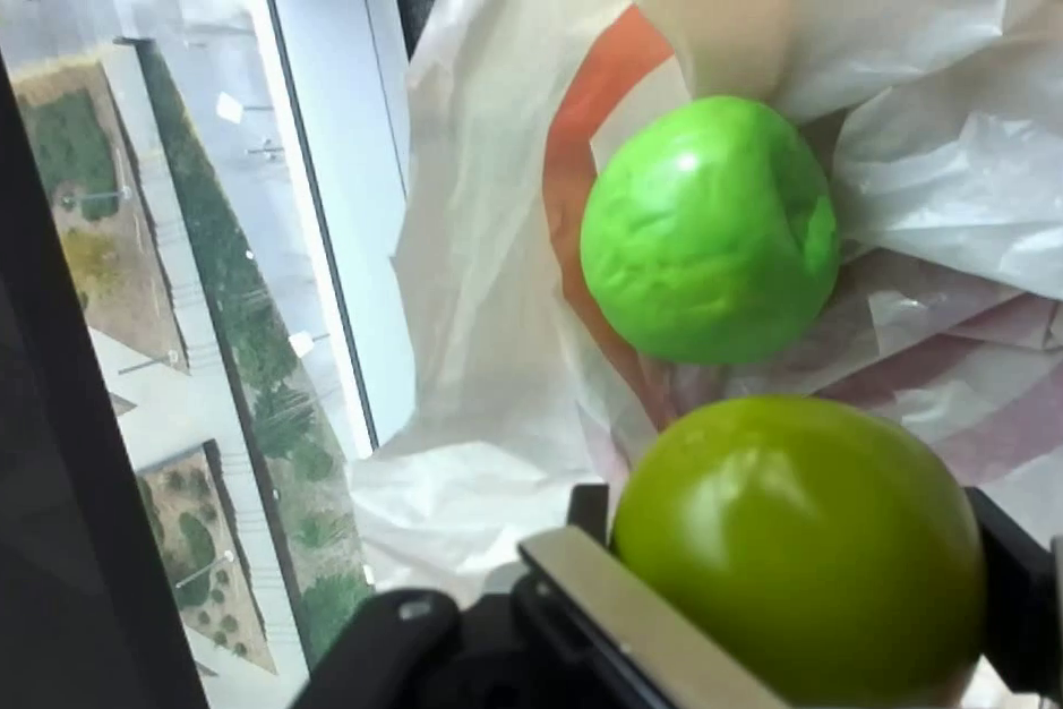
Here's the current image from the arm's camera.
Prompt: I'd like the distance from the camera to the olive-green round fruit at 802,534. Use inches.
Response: roughly 4.9 in

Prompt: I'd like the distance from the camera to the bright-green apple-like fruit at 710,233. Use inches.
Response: roughly 8.4 in

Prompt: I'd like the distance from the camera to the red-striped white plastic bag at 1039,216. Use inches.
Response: roughly 9.0 in

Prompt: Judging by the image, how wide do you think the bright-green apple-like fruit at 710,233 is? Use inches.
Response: roughly 2.8 in

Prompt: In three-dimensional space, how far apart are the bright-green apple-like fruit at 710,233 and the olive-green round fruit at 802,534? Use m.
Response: roughly 0.110 m

